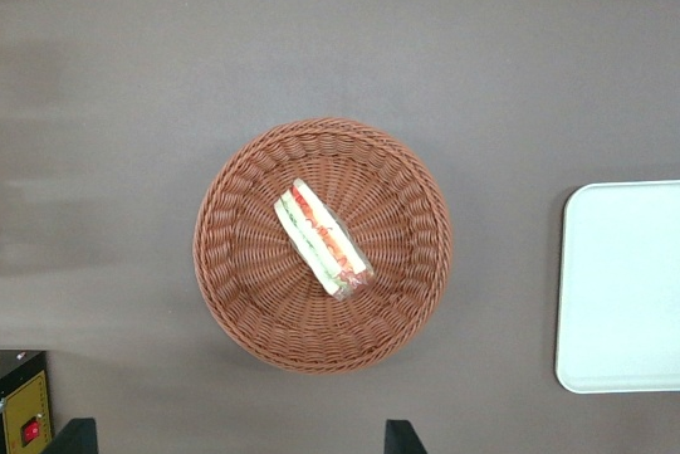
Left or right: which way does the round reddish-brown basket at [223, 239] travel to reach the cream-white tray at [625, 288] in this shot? right
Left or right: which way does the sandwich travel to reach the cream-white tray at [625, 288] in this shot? right
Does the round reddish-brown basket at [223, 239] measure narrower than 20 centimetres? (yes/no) no
